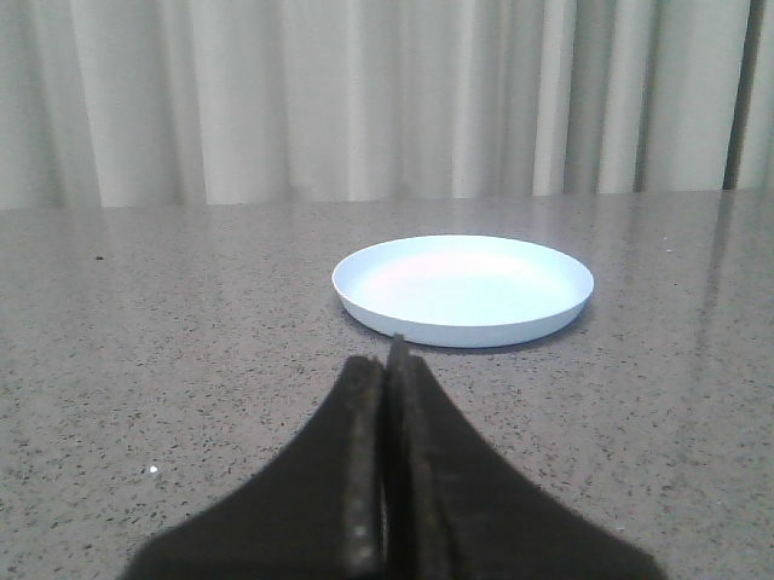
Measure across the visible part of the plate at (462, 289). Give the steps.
Physical size: about 17.5 cm
Opposite edges: (336, 291), (593, 291)
Size in the image = 593 - 336 = 257 px
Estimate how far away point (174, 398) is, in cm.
31.6
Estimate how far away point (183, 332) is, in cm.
39.3
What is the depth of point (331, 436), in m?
0.09
